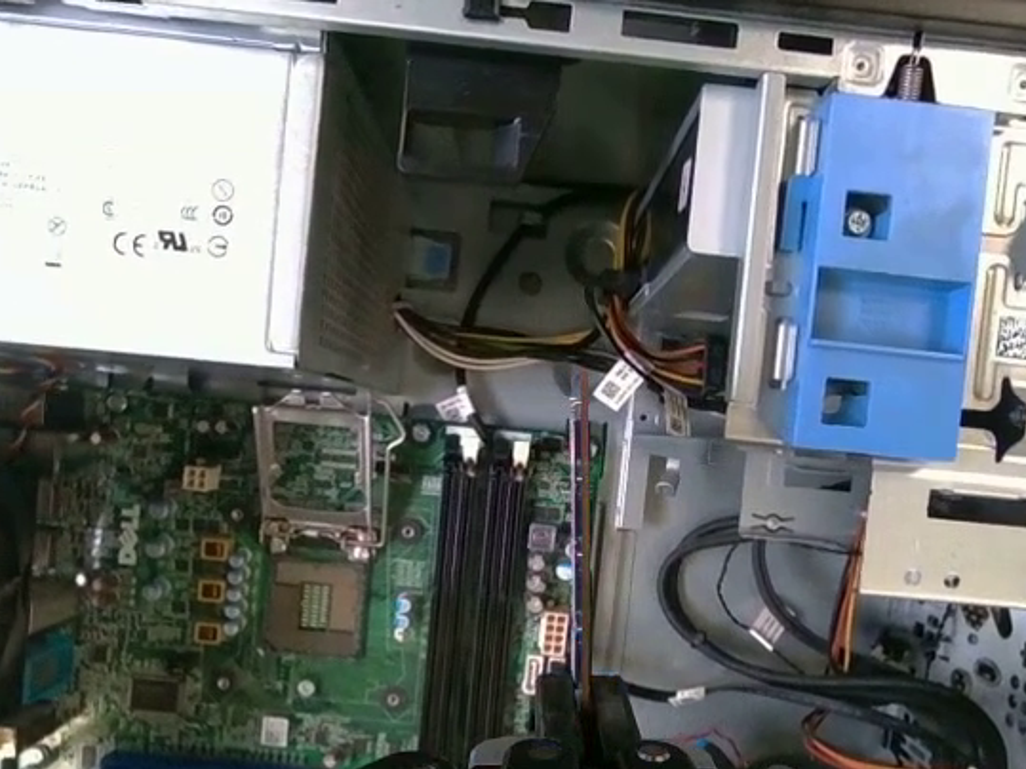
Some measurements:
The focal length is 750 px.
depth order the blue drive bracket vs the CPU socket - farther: CPU socket
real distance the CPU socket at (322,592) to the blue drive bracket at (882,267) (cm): 25
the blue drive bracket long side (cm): 8
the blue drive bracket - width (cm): 5
